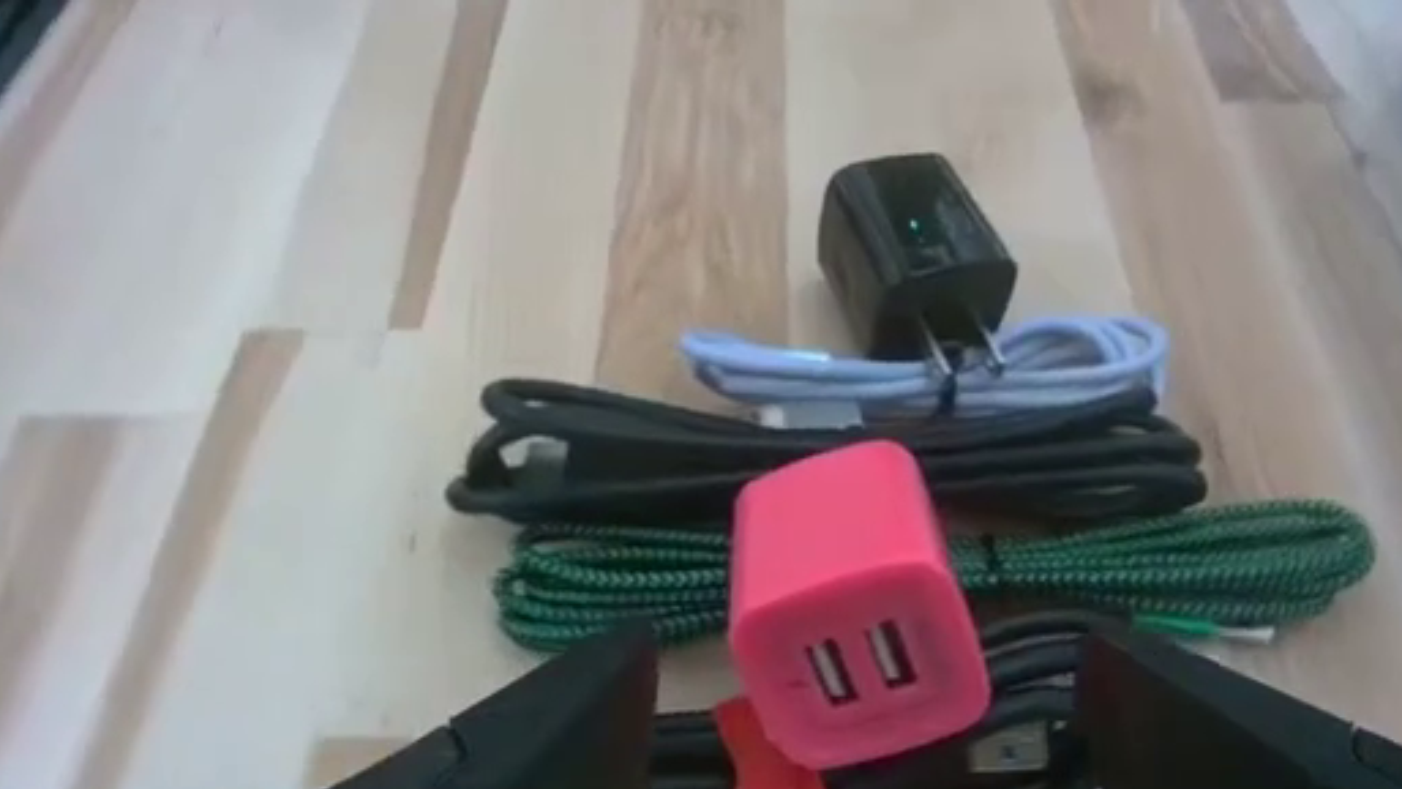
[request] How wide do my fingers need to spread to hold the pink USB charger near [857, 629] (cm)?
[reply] ~3.2 centimeters
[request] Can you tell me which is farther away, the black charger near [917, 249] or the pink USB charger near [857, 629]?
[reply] The black charger
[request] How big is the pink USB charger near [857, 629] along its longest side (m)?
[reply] ~0.048 meters
